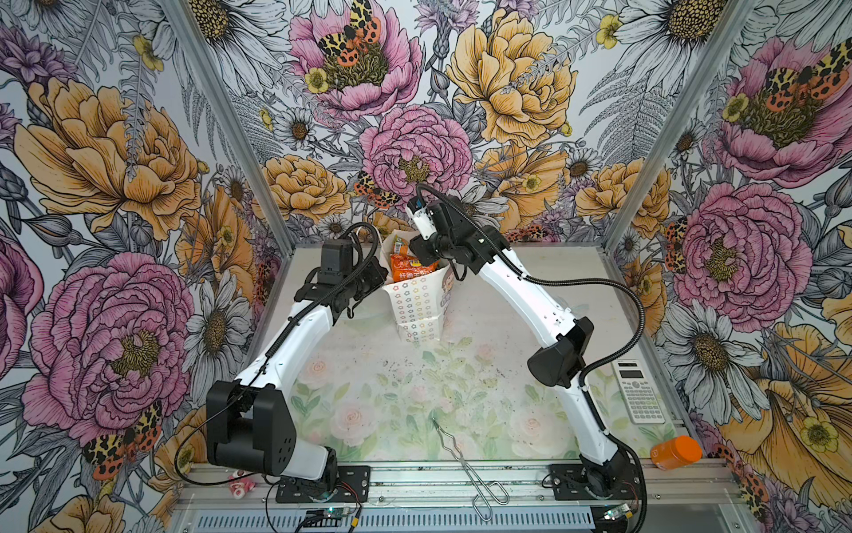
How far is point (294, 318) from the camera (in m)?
0.534
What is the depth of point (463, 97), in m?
0.886
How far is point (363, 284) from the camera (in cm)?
72.9
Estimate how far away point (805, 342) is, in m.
0.617
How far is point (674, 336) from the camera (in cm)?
95.5
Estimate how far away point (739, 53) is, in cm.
74.6
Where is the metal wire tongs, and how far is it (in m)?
(481, 499), 0.742 m
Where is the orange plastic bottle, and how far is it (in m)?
(681, 450), 0.708 m
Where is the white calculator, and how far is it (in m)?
(644, 408), 0.850 m
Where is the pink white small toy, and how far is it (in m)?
(238, 487), 0.724 m
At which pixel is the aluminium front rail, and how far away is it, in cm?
(711, 483), 76.9 cm
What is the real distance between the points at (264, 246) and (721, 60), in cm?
134.1
